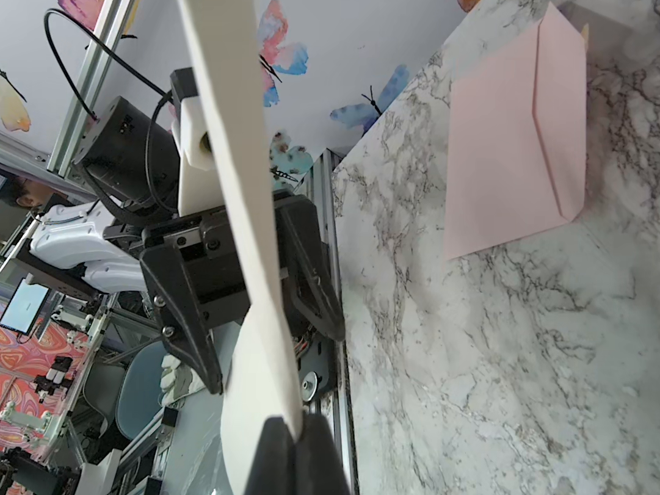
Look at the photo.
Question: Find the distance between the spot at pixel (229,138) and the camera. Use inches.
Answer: 2.8 in.

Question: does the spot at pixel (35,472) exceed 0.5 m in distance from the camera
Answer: Yes.

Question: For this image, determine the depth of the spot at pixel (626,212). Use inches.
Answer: 11.0 in.

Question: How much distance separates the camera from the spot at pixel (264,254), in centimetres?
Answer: 7.8 cm.

